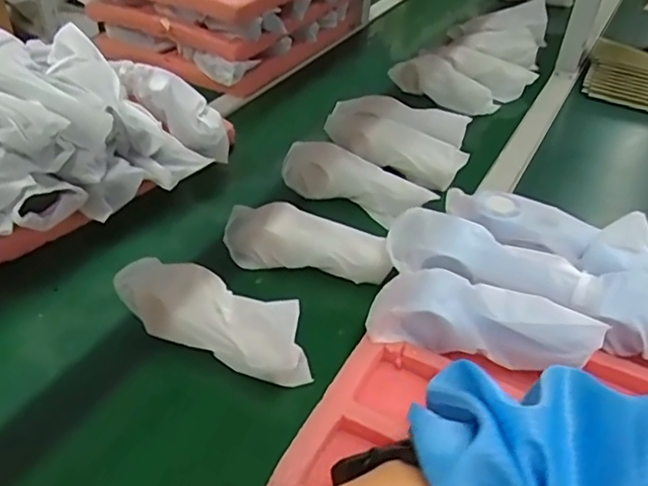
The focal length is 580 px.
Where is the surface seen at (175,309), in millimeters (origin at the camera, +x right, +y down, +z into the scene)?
(-135, 60, 522)

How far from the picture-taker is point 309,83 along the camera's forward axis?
1.100 meters

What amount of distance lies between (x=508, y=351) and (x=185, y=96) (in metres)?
0.536

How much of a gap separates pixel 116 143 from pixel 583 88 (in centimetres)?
81.8

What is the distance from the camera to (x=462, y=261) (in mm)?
550

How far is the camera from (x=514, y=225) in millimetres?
608

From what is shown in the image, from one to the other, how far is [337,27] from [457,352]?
78.6 centimetres

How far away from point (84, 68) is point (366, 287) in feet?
1.453

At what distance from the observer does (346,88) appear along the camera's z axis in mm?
1191

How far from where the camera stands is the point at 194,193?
0.758 m

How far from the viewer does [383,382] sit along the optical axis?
1.655 ft

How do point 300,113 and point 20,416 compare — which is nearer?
point 20,416

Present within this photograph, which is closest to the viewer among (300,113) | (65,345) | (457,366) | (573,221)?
(457,366)

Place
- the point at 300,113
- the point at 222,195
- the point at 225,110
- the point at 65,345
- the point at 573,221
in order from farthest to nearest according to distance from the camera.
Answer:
the point at 300,113
the point at 225,110
the point at 222,195
the point at 65,345
the point at 573,221

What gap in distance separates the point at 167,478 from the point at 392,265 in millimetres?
290

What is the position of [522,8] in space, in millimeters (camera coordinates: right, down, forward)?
(413, -488, 1215)

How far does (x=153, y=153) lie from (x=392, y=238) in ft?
1.028

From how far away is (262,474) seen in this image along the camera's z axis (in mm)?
522

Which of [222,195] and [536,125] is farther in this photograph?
[536,125]

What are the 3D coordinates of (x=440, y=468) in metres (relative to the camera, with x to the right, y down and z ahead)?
(0.063, 0.123, 0.317)

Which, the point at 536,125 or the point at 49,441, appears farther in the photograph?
the point at 536,125

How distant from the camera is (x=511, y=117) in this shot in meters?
1.031

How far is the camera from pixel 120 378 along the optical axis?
0.531 m
